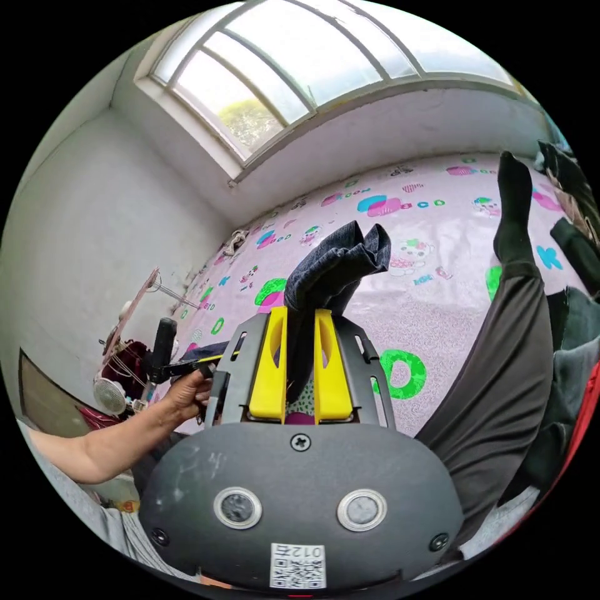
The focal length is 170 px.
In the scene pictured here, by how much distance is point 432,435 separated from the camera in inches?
8.97

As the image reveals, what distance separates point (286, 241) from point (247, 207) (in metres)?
1.389

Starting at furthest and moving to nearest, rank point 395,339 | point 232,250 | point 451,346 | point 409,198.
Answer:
point 232,250 → point 409,198 → point 395,339 → point 451,346

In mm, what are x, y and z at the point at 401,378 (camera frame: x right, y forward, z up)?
(230, 343, -168)

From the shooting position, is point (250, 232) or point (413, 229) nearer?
point (413, 229)

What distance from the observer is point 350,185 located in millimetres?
1181

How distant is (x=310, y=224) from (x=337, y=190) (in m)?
0.491

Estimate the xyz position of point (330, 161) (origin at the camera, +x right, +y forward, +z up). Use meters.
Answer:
(0.254, 1.230, 1.268)

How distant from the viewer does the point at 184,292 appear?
2.032 meters

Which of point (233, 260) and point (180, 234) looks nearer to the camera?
point (233, 260)

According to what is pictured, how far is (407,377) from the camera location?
337mm

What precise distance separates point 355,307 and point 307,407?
324 mm

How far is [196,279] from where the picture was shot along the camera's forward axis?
208.9 cm

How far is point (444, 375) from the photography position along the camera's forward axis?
0.946 ft

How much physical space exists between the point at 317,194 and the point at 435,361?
1.613 metres

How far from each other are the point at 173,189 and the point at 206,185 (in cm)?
49.5

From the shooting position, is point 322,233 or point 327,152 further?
point 327,152

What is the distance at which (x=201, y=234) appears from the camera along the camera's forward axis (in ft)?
7.080

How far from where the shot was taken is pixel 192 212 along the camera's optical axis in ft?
6.515

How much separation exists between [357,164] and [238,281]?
4.578 ft

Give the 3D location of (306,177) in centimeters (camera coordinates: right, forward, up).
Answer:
(4.8, 145.6, 124.9)

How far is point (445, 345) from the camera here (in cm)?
32.1

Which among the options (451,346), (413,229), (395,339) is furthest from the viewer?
(413,229)
